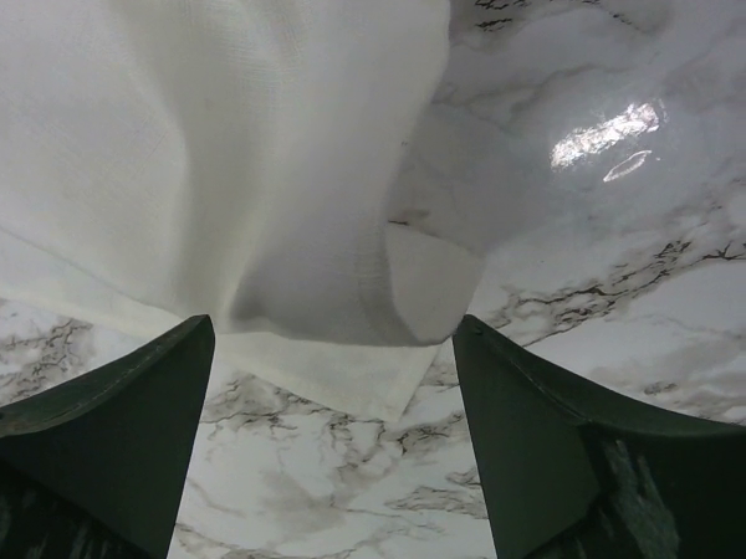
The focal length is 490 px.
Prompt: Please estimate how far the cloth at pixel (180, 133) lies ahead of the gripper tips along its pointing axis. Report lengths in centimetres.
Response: Around 6.6 centimetres

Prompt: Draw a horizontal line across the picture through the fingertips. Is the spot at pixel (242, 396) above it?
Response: No

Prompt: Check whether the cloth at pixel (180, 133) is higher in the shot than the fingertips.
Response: Yes

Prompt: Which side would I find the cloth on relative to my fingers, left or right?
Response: Left

